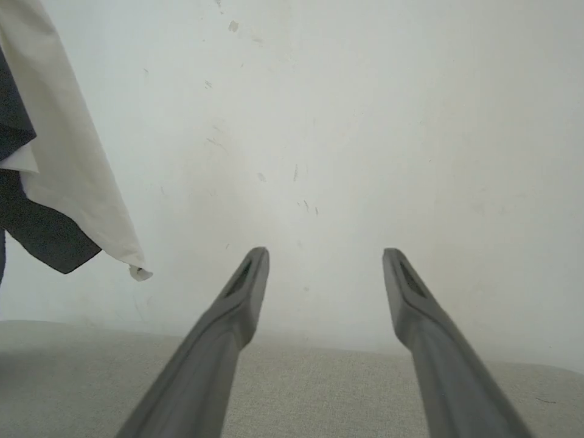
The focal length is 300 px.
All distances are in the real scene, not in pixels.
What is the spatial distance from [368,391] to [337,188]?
298mm

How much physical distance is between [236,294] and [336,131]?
423 mm

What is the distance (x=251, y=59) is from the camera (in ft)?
1.59

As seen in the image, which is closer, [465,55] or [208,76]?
[465,55]

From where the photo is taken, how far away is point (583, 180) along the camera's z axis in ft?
1.24

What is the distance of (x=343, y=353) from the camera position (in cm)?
44.4

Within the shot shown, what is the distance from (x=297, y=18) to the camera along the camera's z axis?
1.466ft

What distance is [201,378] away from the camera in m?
0.07

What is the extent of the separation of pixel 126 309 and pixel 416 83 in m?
0.73

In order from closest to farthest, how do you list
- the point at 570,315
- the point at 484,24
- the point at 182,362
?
the point at 182,362 < the point at 484,24 < the point at 570,315

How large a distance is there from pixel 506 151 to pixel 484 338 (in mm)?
318

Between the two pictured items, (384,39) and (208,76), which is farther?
(208,76)

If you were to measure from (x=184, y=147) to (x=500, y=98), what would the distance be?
0.52 metres

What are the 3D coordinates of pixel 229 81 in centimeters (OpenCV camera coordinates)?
(-10.3, -22.6, 50.6)

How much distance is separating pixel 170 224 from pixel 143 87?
252 millimetres

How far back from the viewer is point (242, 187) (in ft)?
1.81

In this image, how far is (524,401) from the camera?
12.50 inches

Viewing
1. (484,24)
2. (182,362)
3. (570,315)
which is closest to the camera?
(182,362)

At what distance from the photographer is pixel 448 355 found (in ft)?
0.21

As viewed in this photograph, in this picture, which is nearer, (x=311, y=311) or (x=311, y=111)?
(x=311, y=111)

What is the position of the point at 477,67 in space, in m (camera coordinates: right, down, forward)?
(0.258, -0.213, 0.388)

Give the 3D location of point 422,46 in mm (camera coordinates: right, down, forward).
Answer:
(184, -245, 403)

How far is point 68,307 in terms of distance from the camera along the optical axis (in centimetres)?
75.7
